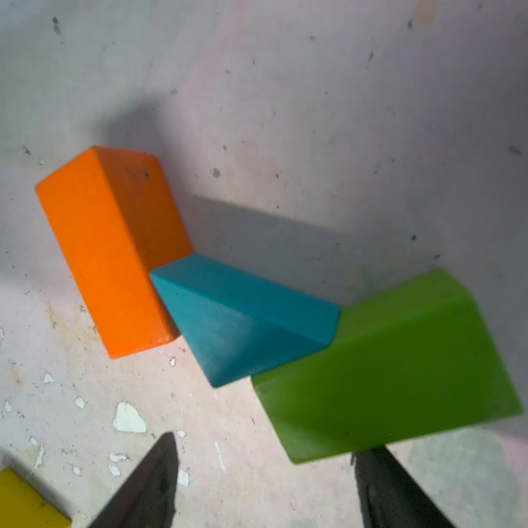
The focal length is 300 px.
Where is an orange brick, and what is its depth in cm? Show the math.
Position in the image: (112, 247)
Endpoints: (71, 271), (182, 222)
Span in the image = sqrt((182 - 71)^2 + (271 - 222)^2) = 121 px
True span: about 4.2 cm
Depth = focal length * true span / span in the image = 300 * 4.2 / 121 = 10.4 cm
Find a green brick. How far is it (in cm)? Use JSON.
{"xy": [386, 365], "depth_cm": 7.5}
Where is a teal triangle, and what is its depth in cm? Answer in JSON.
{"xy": [240, 320], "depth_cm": 8.7}
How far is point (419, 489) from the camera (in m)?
0.068
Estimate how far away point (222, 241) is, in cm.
11.4
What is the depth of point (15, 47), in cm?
12.5
